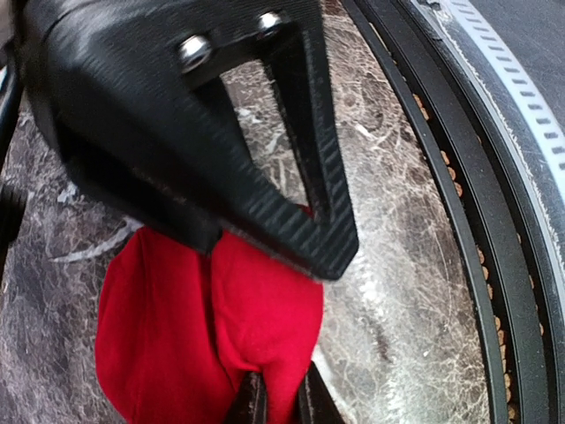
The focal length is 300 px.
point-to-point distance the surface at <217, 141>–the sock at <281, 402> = 67 mm
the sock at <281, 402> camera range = 70 mm
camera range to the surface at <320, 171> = 73 mm
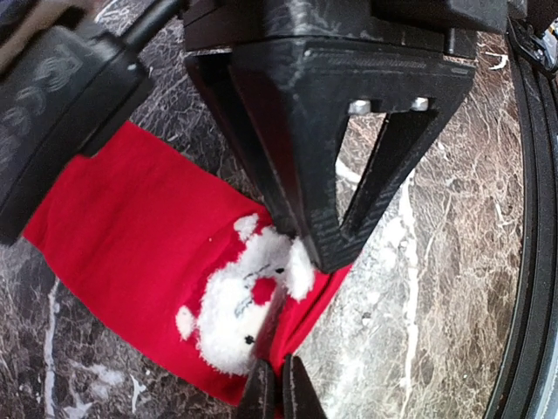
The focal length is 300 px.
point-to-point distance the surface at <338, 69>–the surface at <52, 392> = 166 mm
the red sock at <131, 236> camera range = 116 mm
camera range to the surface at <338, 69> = 47 mm
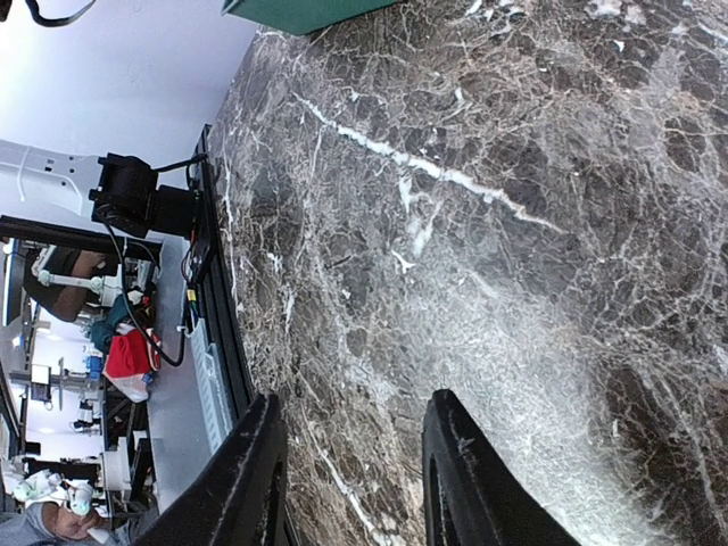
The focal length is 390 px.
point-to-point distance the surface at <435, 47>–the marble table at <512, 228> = 118 mm
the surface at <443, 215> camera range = 170 mm
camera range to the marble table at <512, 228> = 141 mm
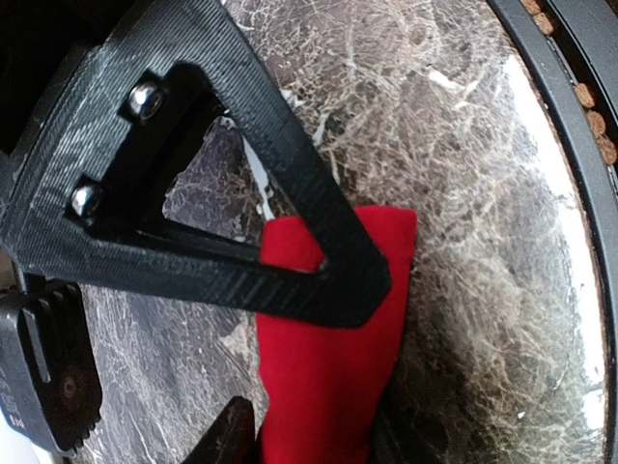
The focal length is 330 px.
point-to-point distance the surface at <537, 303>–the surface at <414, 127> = 61 mm
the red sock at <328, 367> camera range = 76 mm
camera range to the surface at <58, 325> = 73 mm
